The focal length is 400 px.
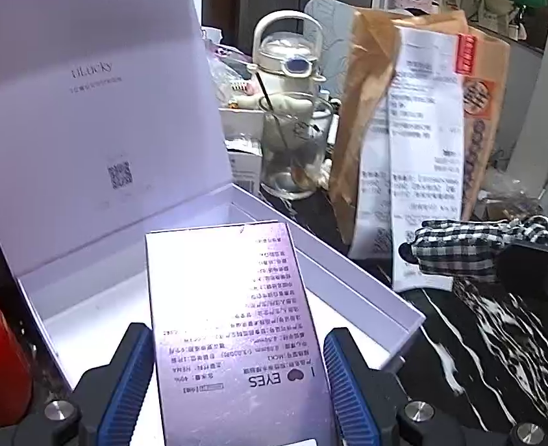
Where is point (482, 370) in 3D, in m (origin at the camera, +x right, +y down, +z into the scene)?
(0.189, 0.129, 0.304)

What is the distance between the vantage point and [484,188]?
1572 mm

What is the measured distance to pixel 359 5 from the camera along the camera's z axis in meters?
1.929

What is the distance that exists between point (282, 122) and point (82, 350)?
352 mm

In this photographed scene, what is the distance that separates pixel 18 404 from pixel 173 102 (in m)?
0.273

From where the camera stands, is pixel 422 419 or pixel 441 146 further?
pixel 441 146

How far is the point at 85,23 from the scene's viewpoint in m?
0.260

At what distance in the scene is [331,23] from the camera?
0.831 meters

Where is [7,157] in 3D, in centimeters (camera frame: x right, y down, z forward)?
(-19.1, -4.9, 23.9)

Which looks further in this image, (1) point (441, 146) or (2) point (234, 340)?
(1) point (441, 146)

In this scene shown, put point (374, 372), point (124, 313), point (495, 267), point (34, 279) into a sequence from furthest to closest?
point (124, 313) > point (34, 279) > point (495, 267) > point (374, 372)

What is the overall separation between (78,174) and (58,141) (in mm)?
31

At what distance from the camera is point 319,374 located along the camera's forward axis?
0.112 m

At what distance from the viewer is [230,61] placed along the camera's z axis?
789mm

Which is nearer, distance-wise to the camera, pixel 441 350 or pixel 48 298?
pixel 48 298

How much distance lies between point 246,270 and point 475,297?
0.340 m

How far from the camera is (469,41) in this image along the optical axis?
31.0cm

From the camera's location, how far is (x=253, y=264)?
129 mm

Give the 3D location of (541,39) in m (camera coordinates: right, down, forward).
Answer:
(1.741, -1.162, 1.931)

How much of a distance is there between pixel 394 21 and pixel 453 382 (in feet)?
1.059

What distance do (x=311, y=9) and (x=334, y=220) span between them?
63.4cm

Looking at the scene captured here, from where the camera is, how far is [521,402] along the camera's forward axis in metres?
0.277

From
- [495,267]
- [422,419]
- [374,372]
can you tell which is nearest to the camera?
[422,419]
